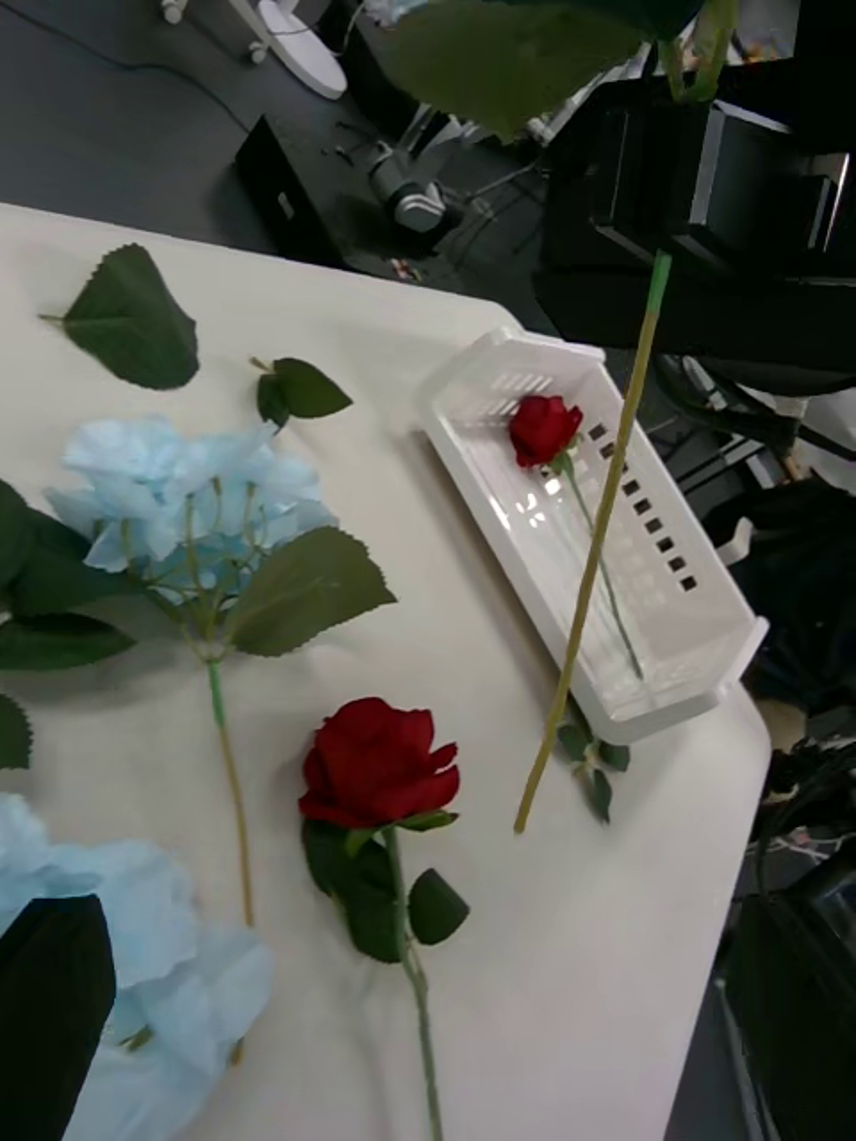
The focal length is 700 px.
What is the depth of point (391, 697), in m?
0.469
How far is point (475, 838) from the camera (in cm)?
46.0
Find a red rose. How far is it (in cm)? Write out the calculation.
Pixel: (546, 428)
Endpoints: (519, 464), (561, 396)
Apparent size = √((561 − 519)² + (464 − 396)²) = 80 px
Physical size ≈ 8.6 cm
Distance = focal length × physical size / apparent size = 700 × 8.6 / 80 = 75.2 cm
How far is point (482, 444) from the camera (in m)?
0.729
